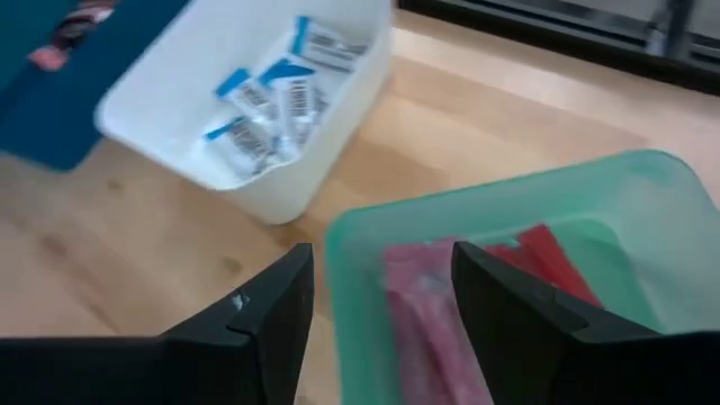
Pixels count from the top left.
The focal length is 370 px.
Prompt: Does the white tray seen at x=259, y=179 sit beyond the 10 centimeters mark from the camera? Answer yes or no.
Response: Yes

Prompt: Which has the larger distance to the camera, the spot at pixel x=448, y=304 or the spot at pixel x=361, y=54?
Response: The spot at pixel x=361, y=54

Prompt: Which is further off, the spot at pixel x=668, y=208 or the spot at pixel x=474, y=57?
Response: The spot at pixel x=474, y=57

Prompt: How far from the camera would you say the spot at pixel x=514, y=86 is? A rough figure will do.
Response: 29 centimeters

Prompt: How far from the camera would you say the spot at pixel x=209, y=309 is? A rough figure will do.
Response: 7 centimeters

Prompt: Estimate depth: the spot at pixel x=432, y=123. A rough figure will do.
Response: 29 centimeters

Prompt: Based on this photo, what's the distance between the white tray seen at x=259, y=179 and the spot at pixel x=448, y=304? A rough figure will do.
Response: 13 centimeters

